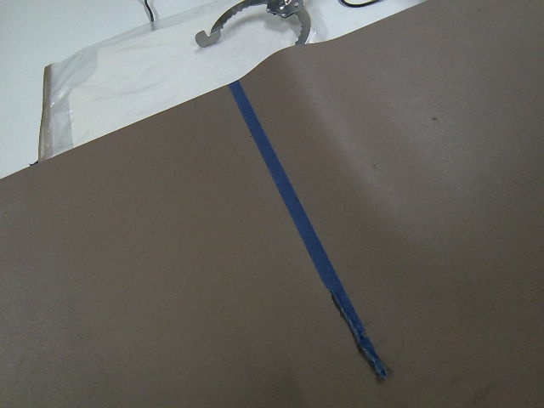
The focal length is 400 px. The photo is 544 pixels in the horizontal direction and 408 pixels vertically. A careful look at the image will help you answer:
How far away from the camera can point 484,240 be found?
0.793 ft

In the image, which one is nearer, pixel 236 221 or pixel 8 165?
pixel 236 221

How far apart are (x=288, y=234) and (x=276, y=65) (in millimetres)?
155

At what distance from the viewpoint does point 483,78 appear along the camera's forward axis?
30.0 centimetres

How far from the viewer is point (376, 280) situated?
9.52 inches

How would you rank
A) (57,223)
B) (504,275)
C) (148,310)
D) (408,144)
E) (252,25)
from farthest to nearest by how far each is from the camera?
(252,25) > (57,223) > (408,144) > (148,310) > (504,275)

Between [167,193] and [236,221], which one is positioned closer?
[236,221]

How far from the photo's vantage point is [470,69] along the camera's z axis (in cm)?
30.6

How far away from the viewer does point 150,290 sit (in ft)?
0.88

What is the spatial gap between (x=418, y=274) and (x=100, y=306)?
8.21 inches

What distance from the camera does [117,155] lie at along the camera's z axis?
32.9cm

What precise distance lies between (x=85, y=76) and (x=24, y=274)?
34.3 centimetres

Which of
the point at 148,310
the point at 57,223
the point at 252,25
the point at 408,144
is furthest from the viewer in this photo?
the point at 252,25

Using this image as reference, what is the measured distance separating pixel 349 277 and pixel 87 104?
423mm

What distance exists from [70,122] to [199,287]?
0.35m

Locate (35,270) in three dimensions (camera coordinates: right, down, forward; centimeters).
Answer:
(-17.4, 4.7, 29.0)

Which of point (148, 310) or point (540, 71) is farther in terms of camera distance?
point (540, 71)

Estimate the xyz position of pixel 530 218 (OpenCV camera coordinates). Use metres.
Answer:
(0.159, 0.008, 0.243)

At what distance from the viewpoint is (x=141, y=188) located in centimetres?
30.8

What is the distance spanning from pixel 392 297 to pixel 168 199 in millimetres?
173

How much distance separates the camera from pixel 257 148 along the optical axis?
0.999ft

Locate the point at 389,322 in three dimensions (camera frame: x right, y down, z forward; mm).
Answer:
(68, 67, 229)

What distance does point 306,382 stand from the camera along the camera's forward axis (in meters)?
0.22
